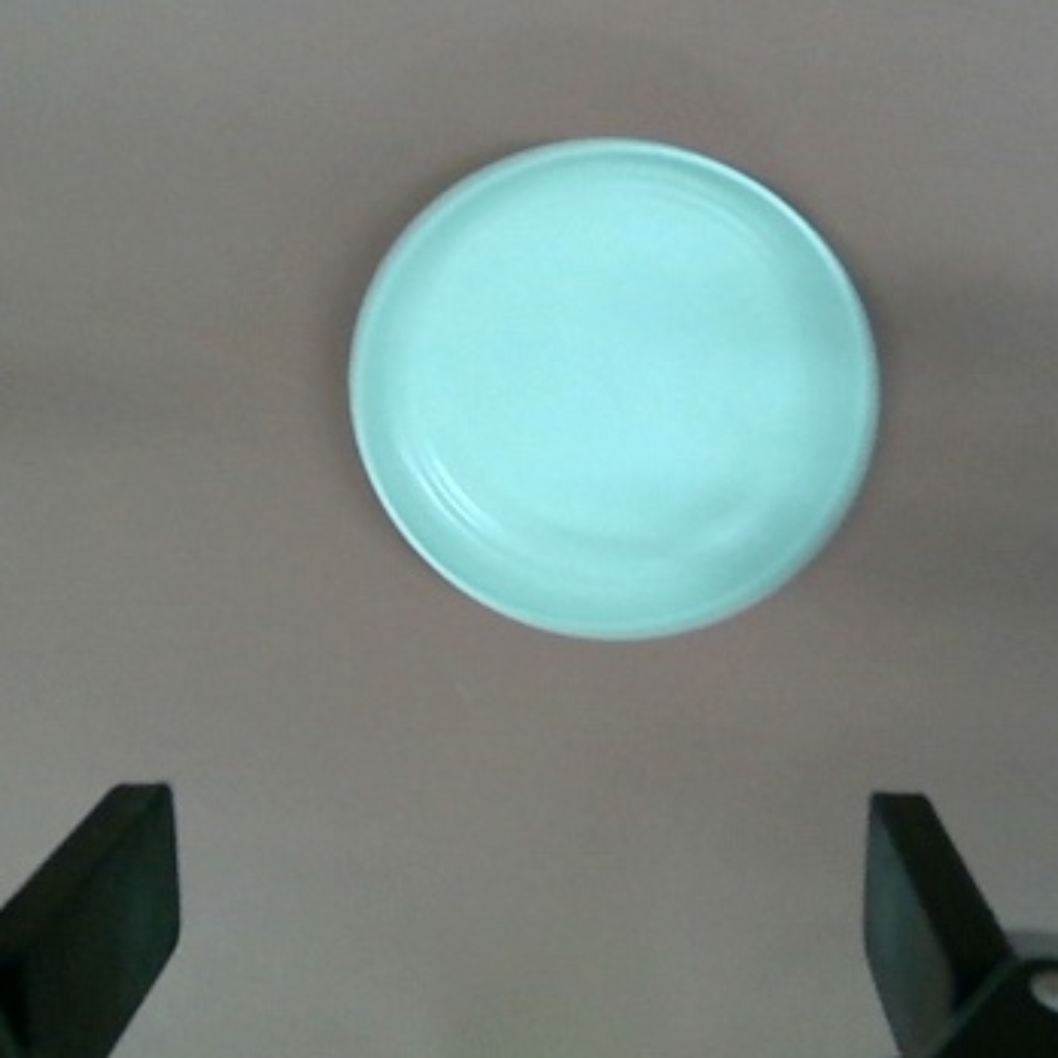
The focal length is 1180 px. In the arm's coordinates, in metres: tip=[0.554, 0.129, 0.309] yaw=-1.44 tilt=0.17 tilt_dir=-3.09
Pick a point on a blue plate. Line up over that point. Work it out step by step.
Blue plate: at (618, 369)
Going straight down, the gripper lands at: (583, 318)
Error right in the image ≈ 0.013 m
Error up in the image ≈ -0.021 m
Image right, in the arm's axes = (cos(yaw), sin(yaw)) = (cos(-1.44), sin(-1.44)) = (0.130, -0.991)
Image up, in the arm's axes = (-sin(yaw), cos(yaw)) = (0.991, 0.130)
Move = error right × image right + error up × image up = 0.013 × (0.130, -0.991) + (-0.021) × (0.991, 0.130) = (-0.019, -0.016) m
New position = tip + move = (0.554, 0.129) + (-0.019, -0.016) = (0.535, 0.113) m
Length of the move = √((-0.019)² + (-0.016)²) = 0.025 m
Lined up before moving (within 0.02 m)? 0.025 ≥ 0.02, so no
